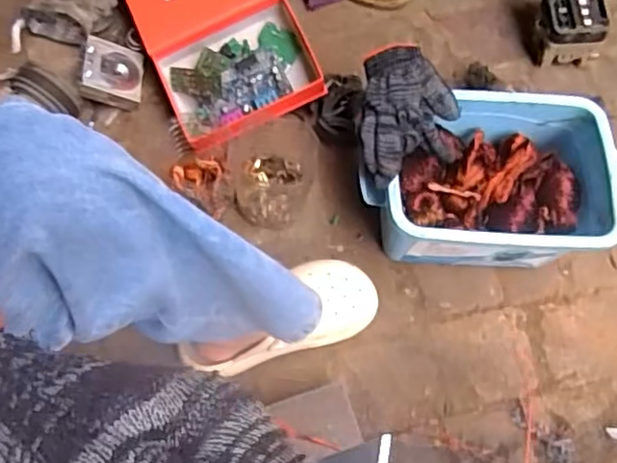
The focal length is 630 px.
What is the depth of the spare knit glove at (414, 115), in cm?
78.2
